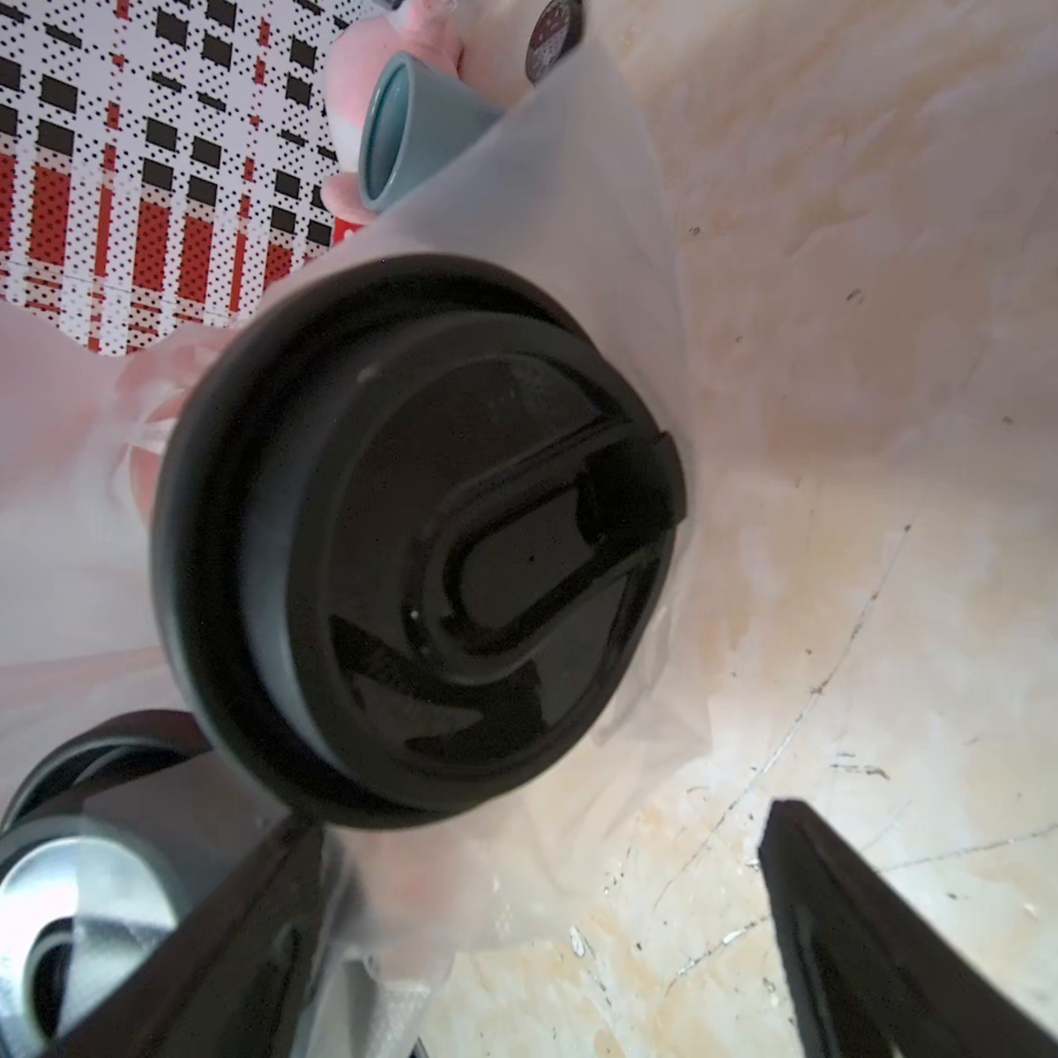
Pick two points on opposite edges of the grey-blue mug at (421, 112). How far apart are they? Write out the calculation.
True size: about 8.1 cm
Opposite edges: (359, 175), (456, 77)
Size in the image = sqrt((456 - 359)^2 + (175 - 77)^2) = 138 px
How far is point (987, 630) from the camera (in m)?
0.155
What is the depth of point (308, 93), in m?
0.564
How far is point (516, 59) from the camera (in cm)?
36.4
